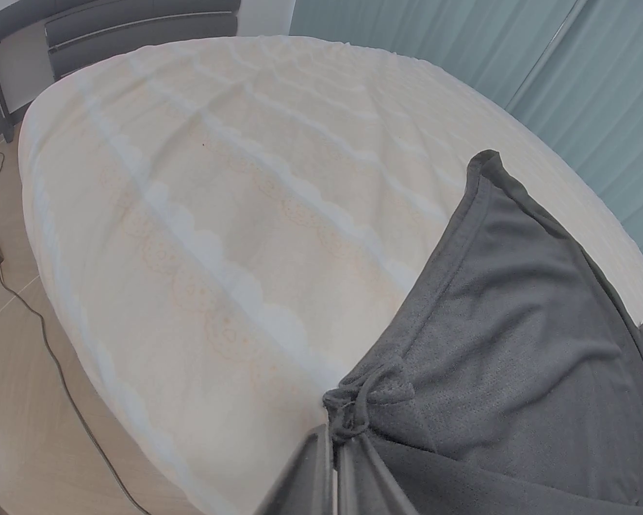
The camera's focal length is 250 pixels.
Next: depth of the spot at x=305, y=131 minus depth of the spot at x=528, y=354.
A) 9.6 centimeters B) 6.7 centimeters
A
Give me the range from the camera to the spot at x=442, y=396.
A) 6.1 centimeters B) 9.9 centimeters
B
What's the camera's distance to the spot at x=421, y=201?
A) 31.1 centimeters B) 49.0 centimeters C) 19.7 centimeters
C
